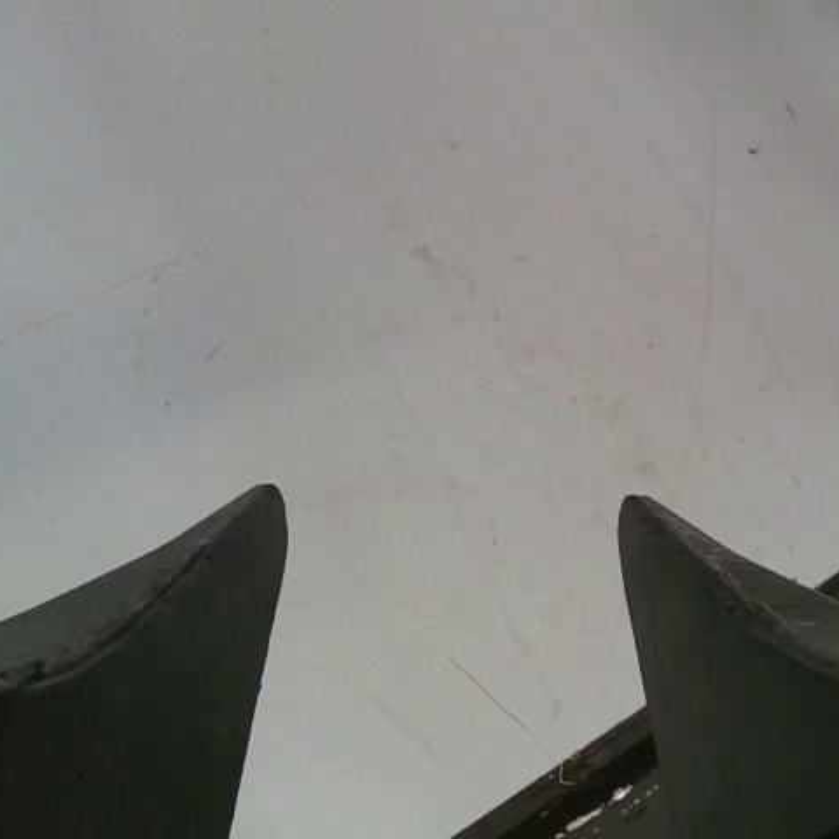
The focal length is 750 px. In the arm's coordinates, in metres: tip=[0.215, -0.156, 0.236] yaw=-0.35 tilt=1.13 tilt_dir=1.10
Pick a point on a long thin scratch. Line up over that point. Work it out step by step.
Long thin scratch: pixel (448, 656)
Spot straight below the gripper: (336, 566)
Error right in the picture ≈ 0.056 m
Error up in the picture ≈ -0.043 m
Picture right, in the arm's axes = (cos(yaw), sin(yaw)) = (cos(-0.35), sin(-0.35)) = (0.939, -0.343)
Picture up, in the arm's axes = (-sin(yaw), cos(yaw)) = (0.343, 0.939)
Move = error right × picture right + error up × picture up = 0.056 × (0.939, -0.343) + (-0.043) × (0.343, 0.939) = (0.038, -0.060) m
Target = tip + move = (0.215, -0.156) + (0.038, -0.060) = (0.253, -0.216) m
Distance to move = √(0.038² + (-0.060)²) = 0.071 m
Already lined up (within 0.02 m)? 0.071 ≥ 0.02, so no
